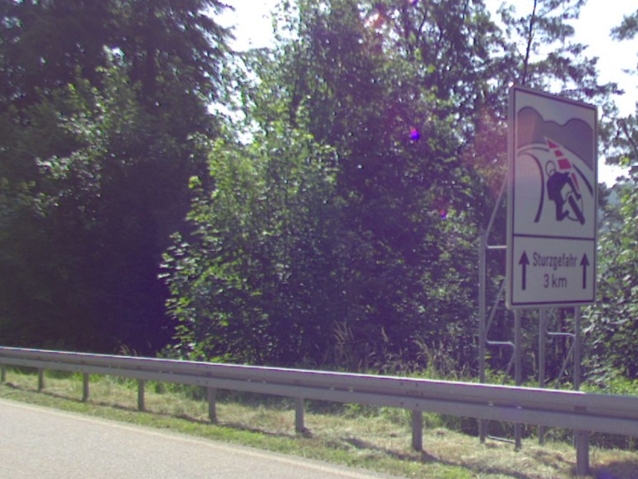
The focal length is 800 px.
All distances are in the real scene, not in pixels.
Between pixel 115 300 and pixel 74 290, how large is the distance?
1.98 meters

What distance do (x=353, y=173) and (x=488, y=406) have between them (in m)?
14.7

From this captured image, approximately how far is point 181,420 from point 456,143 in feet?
45.7

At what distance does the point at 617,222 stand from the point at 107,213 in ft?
108

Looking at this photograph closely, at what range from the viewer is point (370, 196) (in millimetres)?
20774

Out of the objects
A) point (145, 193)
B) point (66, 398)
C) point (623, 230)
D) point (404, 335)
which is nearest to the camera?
point (66, 398)

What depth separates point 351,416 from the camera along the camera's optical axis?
1091 centimetres

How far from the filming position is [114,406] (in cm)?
1289

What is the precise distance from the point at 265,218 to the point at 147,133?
40.8 feet

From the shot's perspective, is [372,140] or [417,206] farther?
[417,206]

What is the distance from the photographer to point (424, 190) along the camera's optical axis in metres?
22.7

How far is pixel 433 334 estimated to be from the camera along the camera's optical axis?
2074 cm

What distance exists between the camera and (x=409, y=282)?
1922cm

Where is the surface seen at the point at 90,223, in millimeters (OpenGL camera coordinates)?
(-7360, 475, -28485)

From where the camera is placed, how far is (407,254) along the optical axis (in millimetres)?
21839

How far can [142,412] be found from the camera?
12061 millimetres

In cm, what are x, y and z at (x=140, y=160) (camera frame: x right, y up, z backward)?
(-524, 228, -2594)

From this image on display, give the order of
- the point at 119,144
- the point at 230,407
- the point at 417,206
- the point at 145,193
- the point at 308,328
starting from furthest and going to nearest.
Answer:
the point at 145,193, the point at 119,144, the point at 417,206, the point at 308,328, the point at 230,407

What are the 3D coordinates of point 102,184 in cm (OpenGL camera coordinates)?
(-615, 151, -2515)

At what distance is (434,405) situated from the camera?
7.53m

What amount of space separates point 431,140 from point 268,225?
20.6 ft

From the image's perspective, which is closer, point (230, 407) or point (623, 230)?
point (230, 407)

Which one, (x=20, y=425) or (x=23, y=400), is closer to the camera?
(x=20, y=425)
